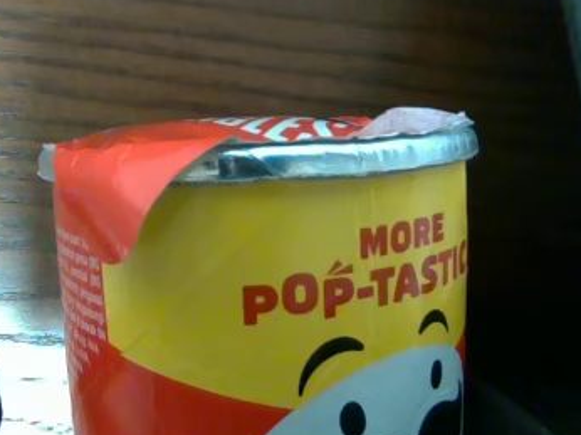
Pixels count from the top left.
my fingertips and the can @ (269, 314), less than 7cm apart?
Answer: Yes
